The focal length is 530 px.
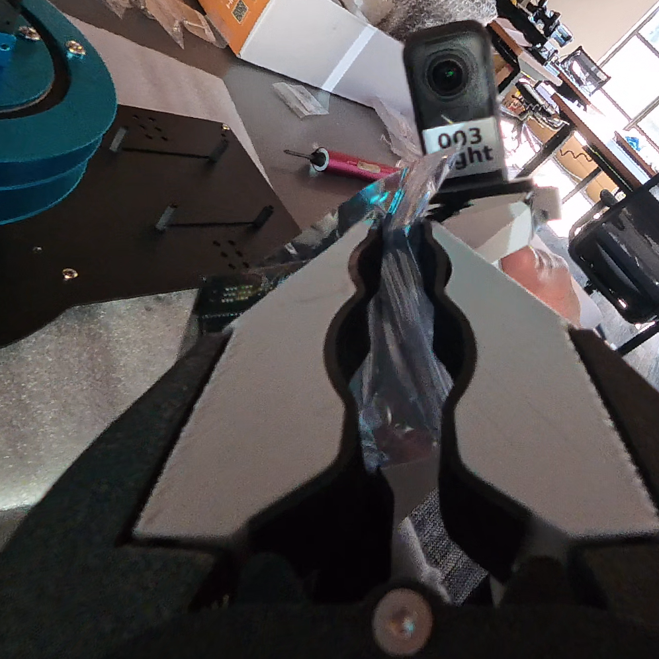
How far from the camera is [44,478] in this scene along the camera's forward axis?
0.196 meters

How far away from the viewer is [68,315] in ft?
0.764

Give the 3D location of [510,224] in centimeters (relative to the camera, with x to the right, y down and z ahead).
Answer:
(6.3, -3.7, 17.3)

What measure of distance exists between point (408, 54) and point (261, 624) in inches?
10.21

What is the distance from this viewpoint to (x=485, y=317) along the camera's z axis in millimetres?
95

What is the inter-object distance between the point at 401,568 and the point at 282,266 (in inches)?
12.14

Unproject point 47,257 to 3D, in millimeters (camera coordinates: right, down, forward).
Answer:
(-110, -32, 234)

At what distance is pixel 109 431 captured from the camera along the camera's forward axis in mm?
83

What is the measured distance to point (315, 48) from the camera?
1.657 ft

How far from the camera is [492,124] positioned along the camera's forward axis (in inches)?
10.23

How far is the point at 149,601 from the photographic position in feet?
0.208

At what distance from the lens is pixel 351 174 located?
0.457 meters

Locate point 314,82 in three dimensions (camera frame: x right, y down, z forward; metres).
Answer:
(-0.012, -0.264, 0.544)

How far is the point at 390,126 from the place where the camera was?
1.968 ft
